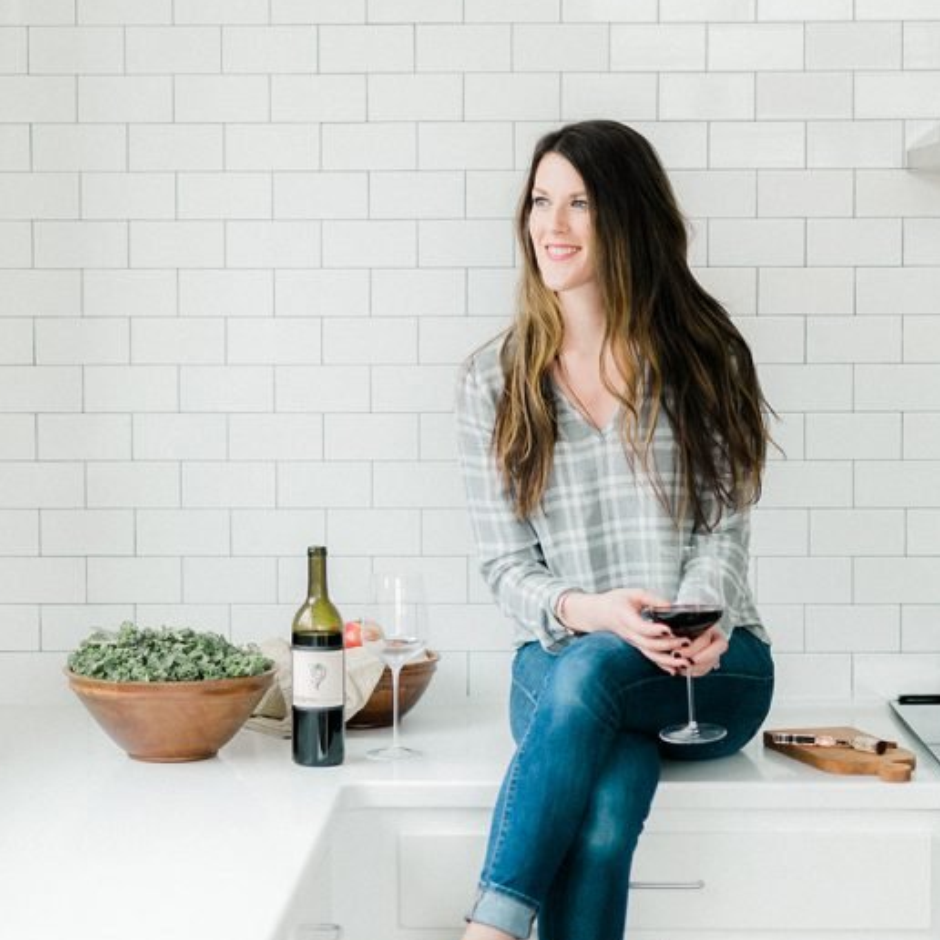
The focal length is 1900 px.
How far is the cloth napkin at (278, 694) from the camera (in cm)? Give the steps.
Opposite edges: (250, 723), (376, 636)
Actual size: about 25.4 cm
Apparent size = sqrt((376 - 250)^2 + (723 - 636)^2) = 153 px
Depth = focal length * actual size / apparent size = 1900 * 25.4 / 153 = 315.4 cm
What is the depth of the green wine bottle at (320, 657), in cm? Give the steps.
Opposite edges: (318, 546), (316, 768)
Actual size: about 34.3 cm
Apparent size = sqrt((318 - 316)^2 + (768 - 546)^2) = 222 px
Depth = focal length * actual size / apparent size = 1900 * 34.3 / 222 = 293.6 cm
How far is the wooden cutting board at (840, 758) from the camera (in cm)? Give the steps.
Opposite edges: (763, 741), (915, 762)
Actual size: about 23.8 cm
Apparent size = sqrt((915 - 763)^2 + (762 - 741)^2) = 153 px
Depth = focal length * actual size / apparent size = 1900 * 23.8 / 153 = 295.6 cm
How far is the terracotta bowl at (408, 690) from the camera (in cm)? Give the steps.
Opposite edges: (428, 650), (375, 730)
Actual size: about 16.0 cm
Apparent size = sqrt((428 - 375)^2 + (730 - 650)^2) = 96 px
Depth = focal length * actual size / apparent size = 1900 * 16.0 / 96 = 316.7 cm
